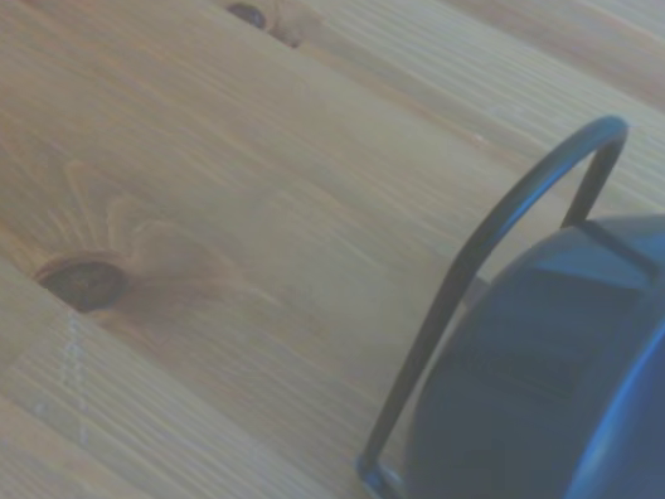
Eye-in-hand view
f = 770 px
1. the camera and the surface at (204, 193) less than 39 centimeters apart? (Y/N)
Y
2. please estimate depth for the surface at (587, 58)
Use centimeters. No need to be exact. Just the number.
32
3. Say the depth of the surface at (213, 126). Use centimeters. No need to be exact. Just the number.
30
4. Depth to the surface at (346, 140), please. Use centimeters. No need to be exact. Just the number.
30
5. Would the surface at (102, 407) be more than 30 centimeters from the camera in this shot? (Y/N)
N
